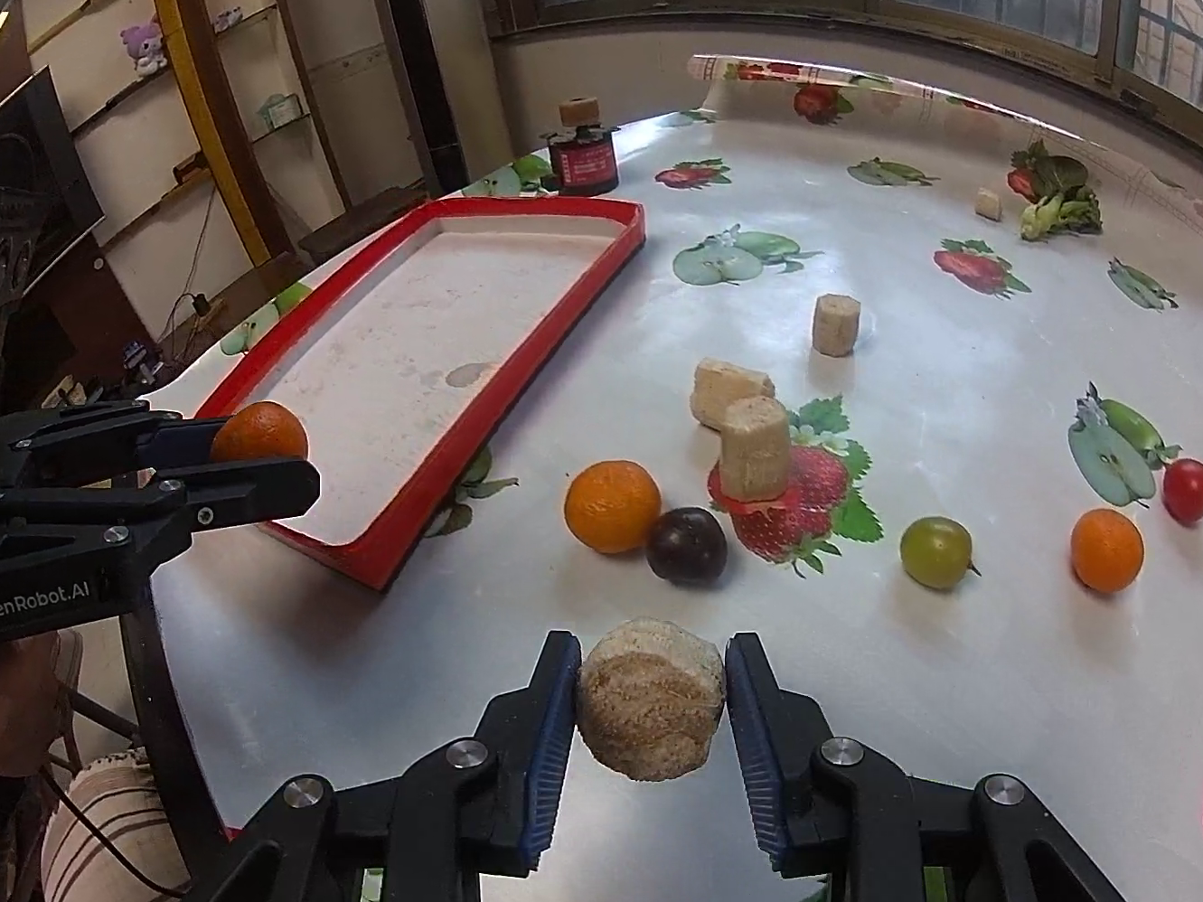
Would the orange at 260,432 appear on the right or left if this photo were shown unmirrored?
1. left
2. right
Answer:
1
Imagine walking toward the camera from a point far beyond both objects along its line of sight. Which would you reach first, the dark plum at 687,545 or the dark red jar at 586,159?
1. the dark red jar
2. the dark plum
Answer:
1
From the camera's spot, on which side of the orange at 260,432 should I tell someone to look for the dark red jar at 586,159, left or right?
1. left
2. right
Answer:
2
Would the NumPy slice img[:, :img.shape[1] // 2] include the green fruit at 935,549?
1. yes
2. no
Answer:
2
